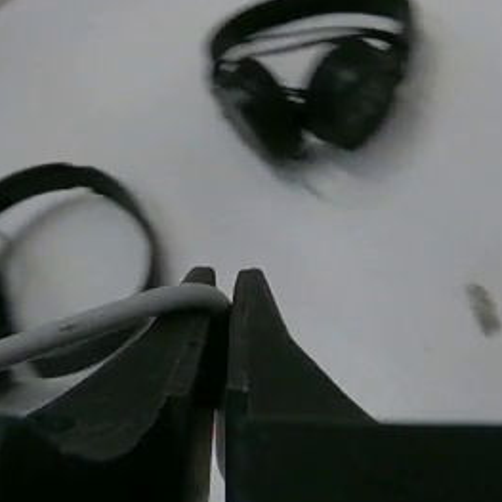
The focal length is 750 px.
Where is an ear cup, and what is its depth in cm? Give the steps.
Pixel: (254, 104)
Endpoints: (224, 61), (294, 157)
Apparent size = sqrt((294 - 224)^2 + (157 - 61)^2) = 119 px
Real size ≈ 8.0 cm
Depth = focal length * real size / apparent size = 750 * 8.0 / 119 = 50.4 cm
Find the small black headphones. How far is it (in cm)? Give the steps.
Pixel: (344, 104)
Endpoints: (213, 89), (409, 55)
Apparent size = sqrt((409 - 213)^2 + (89 - 55)^2) = 199 px
Real size ≈ 12.6 cm
Depth = focal length * real size / apparent size = 750 * 12.6 / 199 = 47.5 cm
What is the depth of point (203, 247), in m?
0.48
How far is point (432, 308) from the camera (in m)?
0.41
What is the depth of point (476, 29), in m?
0.53
